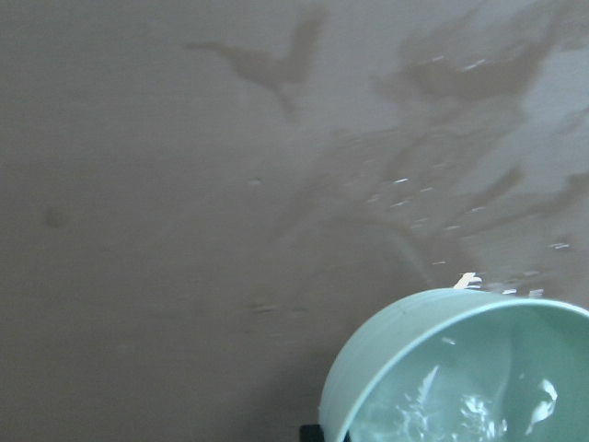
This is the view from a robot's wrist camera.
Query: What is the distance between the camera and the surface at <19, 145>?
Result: Looks like 16.6 cm.
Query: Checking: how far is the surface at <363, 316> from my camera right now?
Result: Maybe 20.1 cm.
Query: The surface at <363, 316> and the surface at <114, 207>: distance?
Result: approx 12.0 cm
